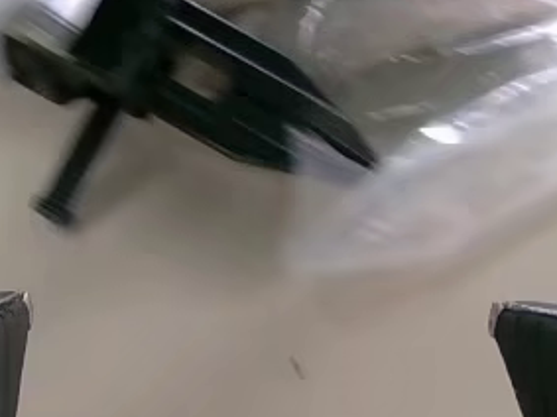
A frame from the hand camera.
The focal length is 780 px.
- Not the pixel distance, the real one: how far is the point at (x=156, y=199) from the point at (x=229, y=101) in millimeters? Answer in a sentence.
- I get 44 millimeters.
- Not the pixel distance, the real one: how far is the point at (x=170, y=301) from the point at (x=174, y=341) in millimeters? Answer in a sentence.
- I get 13 millimeters.
- Not the pixel distance, the real one: how far is the point at (x=317, y=301) from the point at (x=481, y=185) in millimeters? Answer in a sentence.
- I get 60 millimeters.
- What's the z-distance of the point at (x=481, y=185) from the camera in millimeters? Tell me briefly.
- 234 millimeters, roughly.
- Taking 400 millimeters as the threshold, is the point at (x=170, y=301) beyond it from the camera? Yes or no?
- No.
- How far back from the lens is the point at (x=174, y=341) in millimeters? Answer in a sentence.
- The point at (x=174, y=341) sits about 210 millimeters away.
- Let me know the depth of the point at (x=156, y=199). (in millimeters) Tell me briefly.
- Around 239 millimeters.
- How far away from the viewer does the point at (x=229, y=101) sit in millimeters? Answer in a sentence.
- It's 213 millimeters away.
